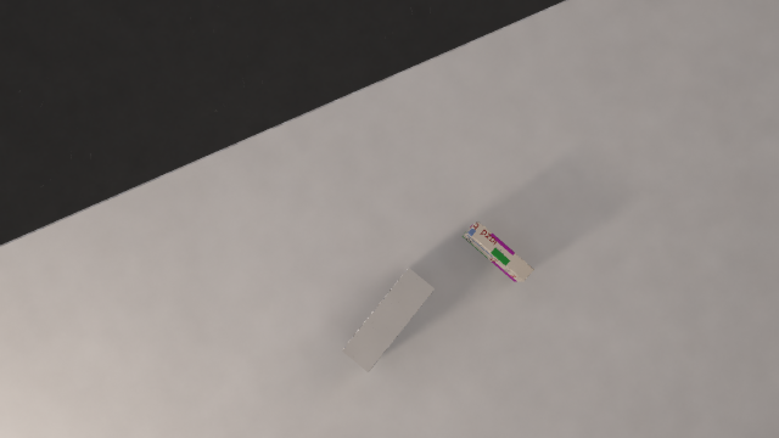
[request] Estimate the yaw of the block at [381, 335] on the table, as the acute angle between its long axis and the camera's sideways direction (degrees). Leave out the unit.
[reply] 51
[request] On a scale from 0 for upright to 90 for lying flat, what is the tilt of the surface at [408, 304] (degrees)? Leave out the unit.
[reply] 90
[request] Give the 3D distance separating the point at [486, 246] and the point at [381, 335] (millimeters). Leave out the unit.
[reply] 103
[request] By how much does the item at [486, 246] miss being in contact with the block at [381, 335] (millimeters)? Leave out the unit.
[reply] 48
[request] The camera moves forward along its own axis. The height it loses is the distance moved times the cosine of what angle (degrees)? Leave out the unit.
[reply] 6
